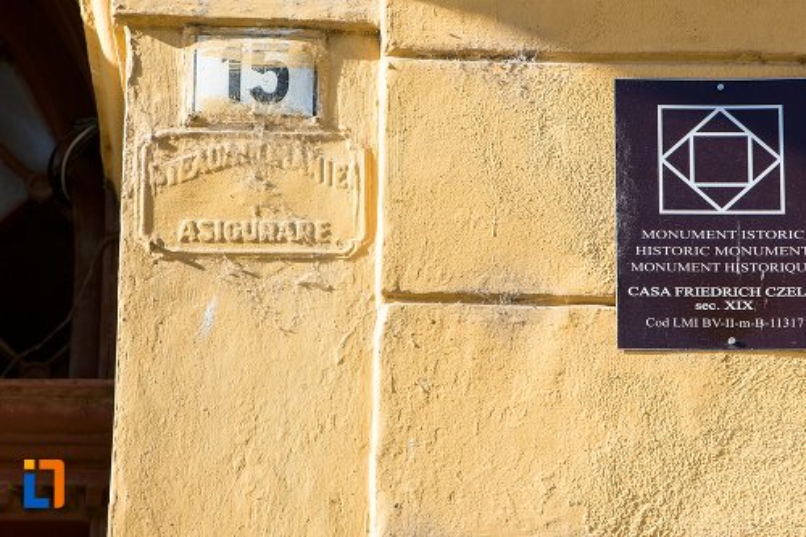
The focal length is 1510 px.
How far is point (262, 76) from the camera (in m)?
3.48
